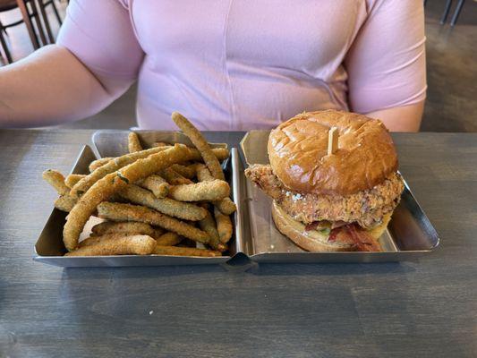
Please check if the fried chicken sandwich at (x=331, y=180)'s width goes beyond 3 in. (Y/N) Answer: Y
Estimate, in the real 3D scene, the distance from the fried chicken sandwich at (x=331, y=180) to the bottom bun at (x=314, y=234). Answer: approximately 2.2 in
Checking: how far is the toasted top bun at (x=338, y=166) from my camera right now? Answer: approximately 15.7 in
